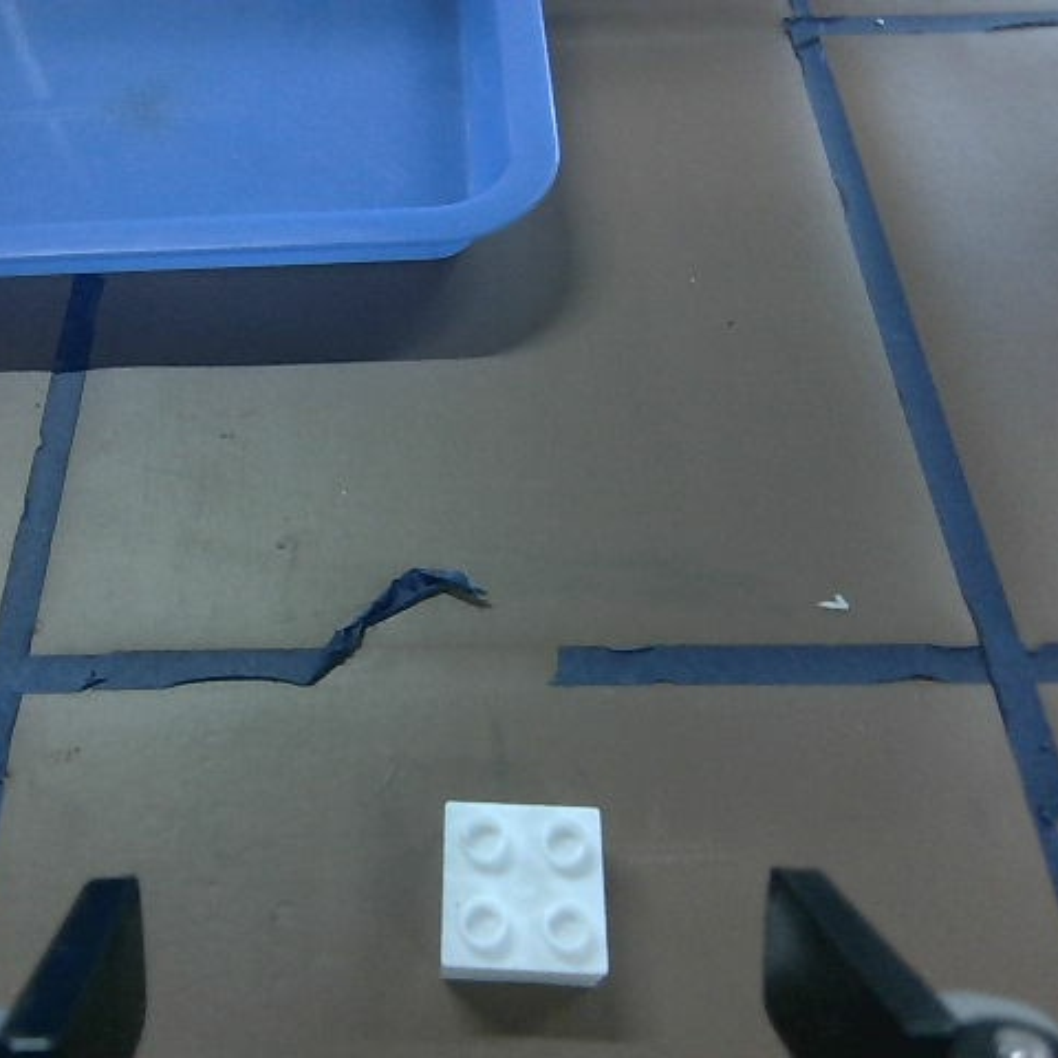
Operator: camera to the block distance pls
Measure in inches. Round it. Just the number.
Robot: 8
